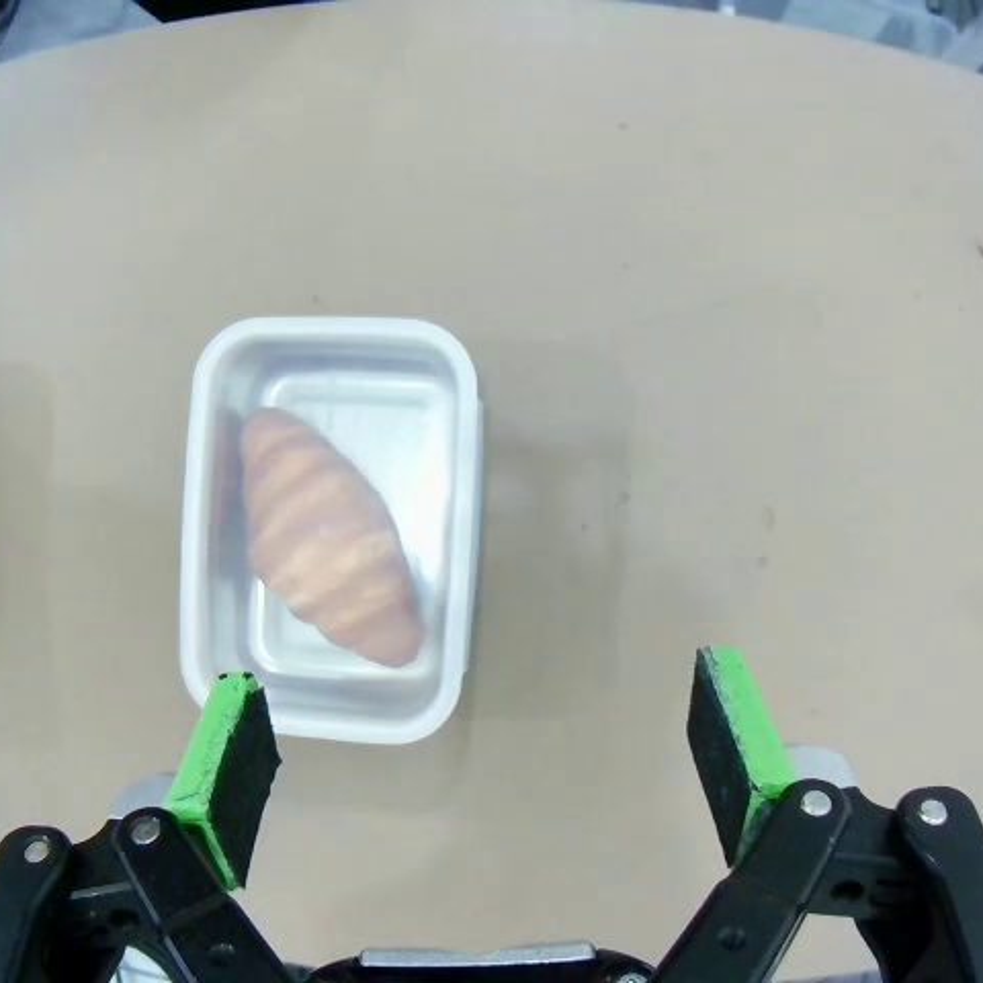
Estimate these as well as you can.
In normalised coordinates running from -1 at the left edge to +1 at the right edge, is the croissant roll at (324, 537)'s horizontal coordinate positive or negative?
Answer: Negative
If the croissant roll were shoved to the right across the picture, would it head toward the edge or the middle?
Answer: The middle
